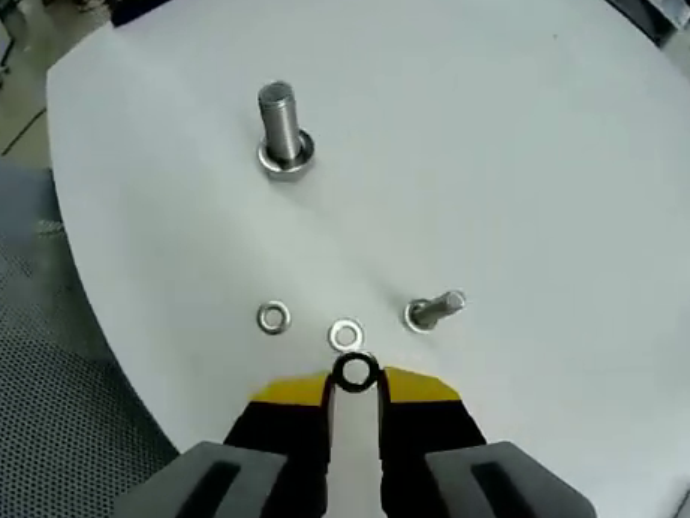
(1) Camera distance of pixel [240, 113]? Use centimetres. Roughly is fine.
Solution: Around 22 cm.
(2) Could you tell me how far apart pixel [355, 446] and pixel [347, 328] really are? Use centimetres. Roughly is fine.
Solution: Around 7 cm.
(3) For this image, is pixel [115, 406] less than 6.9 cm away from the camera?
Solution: no
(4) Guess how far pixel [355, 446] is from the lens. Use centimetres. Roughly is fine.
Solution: Roughly 16 cm.
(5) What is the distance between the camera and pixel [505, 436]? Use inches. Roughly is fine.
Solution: Its depth is about 6 in.
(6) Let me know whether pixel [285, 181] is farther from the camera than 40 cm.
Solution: no
